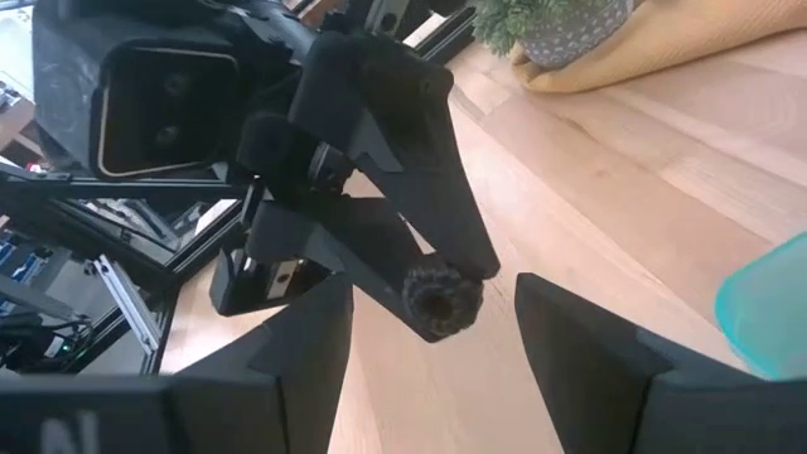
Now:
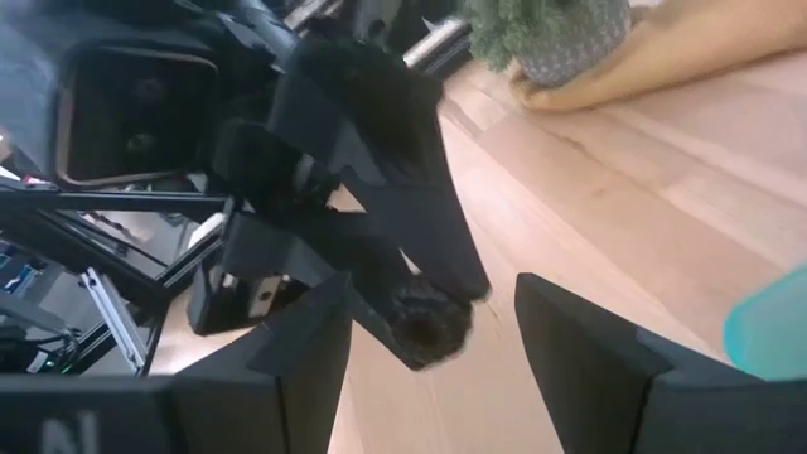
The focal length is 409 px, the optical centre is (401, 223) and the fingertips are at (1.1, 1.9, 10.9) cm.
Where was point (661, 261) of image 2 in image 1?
[659, 239]
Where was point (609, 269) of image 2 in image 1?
[610, 247]
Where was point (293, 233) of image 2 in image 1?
[313, 219]
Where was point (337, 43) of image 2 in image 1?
[352, 37]
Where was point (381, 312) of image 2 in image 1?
[397, 289]
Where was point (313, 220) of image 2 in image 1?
[331, 206]
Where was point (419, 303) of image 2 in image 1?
[434, 280]
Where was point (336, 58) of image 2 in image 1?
[352, 53]
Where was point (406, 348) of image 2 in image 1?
[422, 321]
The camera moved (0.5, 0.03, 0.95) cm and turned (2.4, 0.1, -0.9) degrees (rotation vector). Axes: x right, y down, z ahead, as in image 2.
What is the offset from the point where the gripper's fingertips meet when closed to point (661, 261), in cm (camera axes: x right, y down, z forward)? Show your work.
In image 1: (659, 239)
Lens distortion: small
Corrected for the turn = (659, 239) rotated by (-2.4, -0.1, 0.9) degrees = (658, 260)
Parallax in x = 658 - 661 = -3 px, too small to triangulate
Depth ≈ 21.8 cm
Right of the camera ≈ 14.0 cm
Down from the camera ≈ 2.1 cm
Offset = (right, down, depth) - fingertips = (14.0, 2.1, 21.8) - (1.1, 1.9, 10.9) = (12.9, 0.2, 10.9) cm
If I closed now, would that point be between the fingertips? no
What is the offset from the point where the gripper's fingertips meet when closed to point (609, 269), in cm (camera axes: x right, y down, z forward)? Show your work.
In image 1: (610, 247)
Lens distortion: small
Corrected for the turn = (610, 247) rotated by (-2.4, -0.1, 0.9) degrees = (609, 268)
Parallax in y = 268 - 269 = -1 px, too small to triangulate
Depth ≈ 23.3 cm
Right of the camera ≈ 12.0 cm
Down from the camera ≈ 2.6 cm
Offset = (right, down, depth) - fingertips = (12.0, 2.6, 23.3) - (1.1, 1.9, 10.9) = (10.9, 0.7, 12.4) cm
If I closed now, would that point be between the fingertips? no
